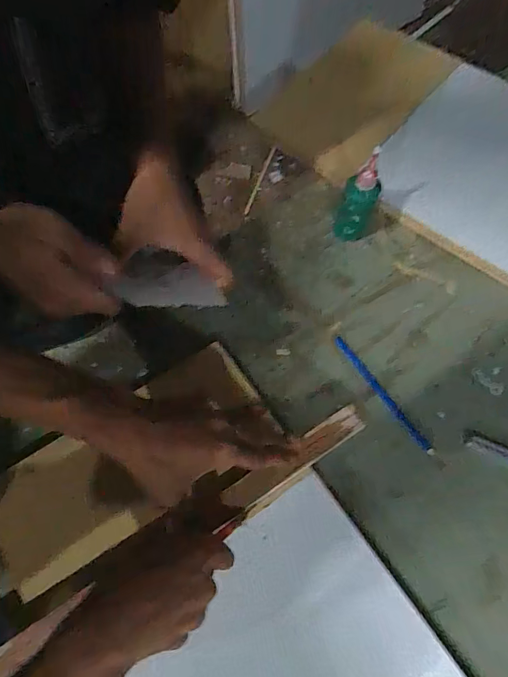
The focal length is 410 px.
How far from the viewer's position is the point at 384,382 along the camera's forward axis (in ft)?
1.574

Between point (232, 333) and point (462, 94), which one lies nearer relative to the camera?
point (232, 333)

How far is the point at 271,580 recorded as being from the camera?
0.369 meters

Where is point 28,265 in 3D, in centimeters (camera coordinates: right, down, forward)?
(-18.5, -5.9, 33.0)

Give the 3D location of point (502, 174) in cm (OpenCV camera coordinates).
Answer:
(33.4, -21.7, 60.7)

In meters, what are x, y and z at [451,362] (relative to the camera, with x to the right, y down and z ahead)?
(0.227, 0.031, 0.492)

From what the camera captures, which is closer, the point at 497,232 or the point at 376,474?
the point at 376,474

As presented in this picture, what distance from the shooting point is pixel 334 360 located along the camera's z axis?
49.1 centimetres

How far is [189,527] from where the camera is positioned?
35.6cm

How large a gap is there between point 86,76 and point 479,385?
0.473m

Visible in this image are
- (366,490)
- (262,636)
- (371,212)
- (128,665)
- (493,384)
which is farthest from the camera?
(371,212)

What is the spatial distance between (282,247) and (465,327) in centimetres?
24.2

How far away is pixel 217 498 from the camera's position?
37.8cm

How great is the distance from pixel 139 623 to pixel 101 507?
0.533 ft

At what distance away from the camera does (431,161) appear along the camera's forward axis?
58.4cm

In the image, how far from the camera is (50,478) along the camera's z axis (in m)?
0.399

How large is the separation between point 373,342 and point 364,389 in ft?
0.199

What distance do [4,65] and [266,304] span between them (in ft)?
1.090

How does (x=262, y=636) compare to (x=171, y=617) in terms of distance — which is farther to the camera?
(x=262, y=636)

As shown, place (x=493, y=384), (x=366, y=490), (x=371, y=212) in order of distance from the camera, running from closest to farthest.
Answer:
(x=366, y=490), (x=493, y=384), (x=371, y=212)

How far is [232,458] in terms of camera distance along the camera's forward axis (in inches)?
13.50

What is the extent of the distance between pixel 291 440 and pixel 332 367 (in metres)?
0.118

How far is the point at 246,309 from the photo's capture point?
1.678 feet
